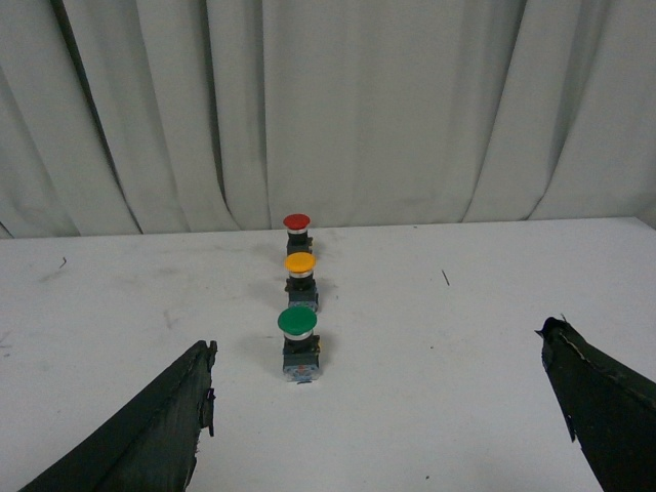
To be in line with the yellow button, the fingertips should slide 43 mm left.
